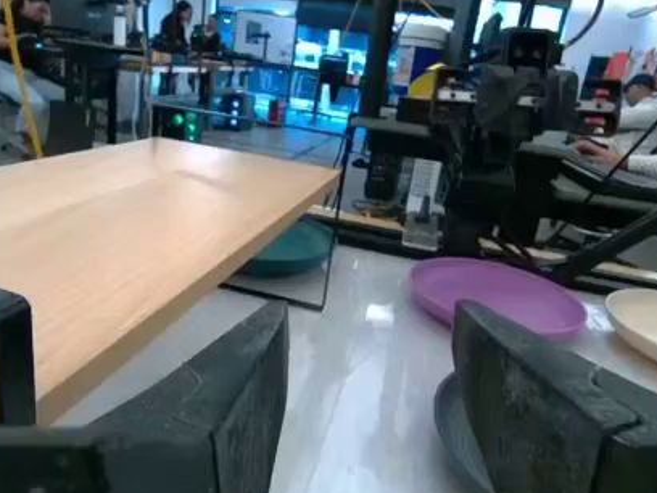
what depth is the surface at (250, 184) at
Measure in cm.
40.2cm
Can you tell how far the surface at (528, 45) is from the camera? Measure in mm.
551mm
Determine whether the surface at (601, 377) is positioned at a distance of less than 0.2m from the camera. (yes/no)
Yes
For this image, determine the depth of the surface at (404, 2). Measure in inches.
46.4in
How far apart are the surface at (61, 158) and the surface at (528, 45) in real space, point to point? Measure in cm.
46.9cm
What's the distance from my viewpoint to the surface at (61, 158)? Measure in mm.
399mm
